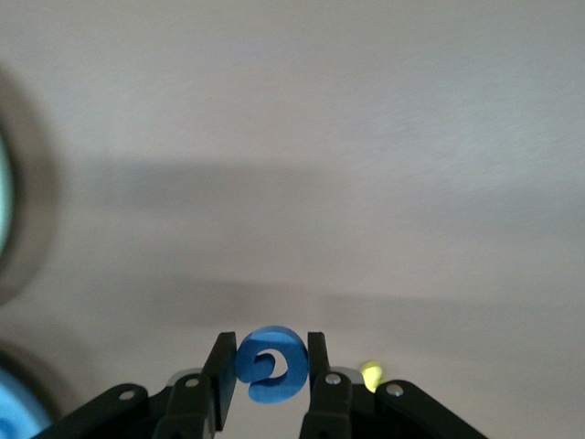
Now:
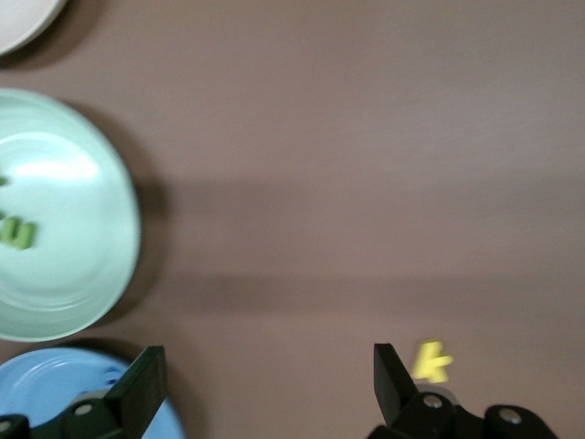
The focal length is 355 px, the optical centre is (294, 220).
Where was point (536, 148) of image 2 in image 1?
[463, 150]
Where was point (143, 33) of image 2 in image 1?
out of view
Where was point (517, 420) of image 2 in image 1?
on the gripper
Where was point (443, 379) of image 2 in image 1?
hidden
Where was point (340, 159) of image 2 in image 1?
[225, 146]
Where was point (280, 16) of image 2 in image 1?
out of view
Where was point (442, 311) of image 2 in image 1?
[342, 339]
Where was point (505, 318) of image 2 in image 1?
[415, 353]
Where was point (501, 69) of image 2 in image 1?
[425, 47]
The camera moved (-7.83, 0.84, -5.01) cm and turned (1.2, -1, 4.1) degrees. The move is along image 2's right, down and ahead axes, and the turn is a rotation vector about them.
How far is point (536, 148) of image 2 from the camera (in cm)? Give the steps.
Same point in image 1: (463, 150)
Lens distortion: small
Without the rotation = (463, 150) rotated by (-1.2, 1, -4.1) degrees = (465, 145)
Parallax in x = 465 - 536 = -71 px
Pixels from centre = 465 - 294 = 171 px
Depth = (focal length × move right - pixels from centre × move ahead) / parallax = (355 × (-7.83) - 171 × (-5.01)) / (-71) = (-2779.65 - (-856.71)) / (-71) = -1922.94 / (-71) = 27.1 cm
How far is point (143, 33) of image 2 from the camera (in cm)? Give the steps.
Same point in image 1: out of view, so can't triangulate
Depth ≈ 26.9 cm
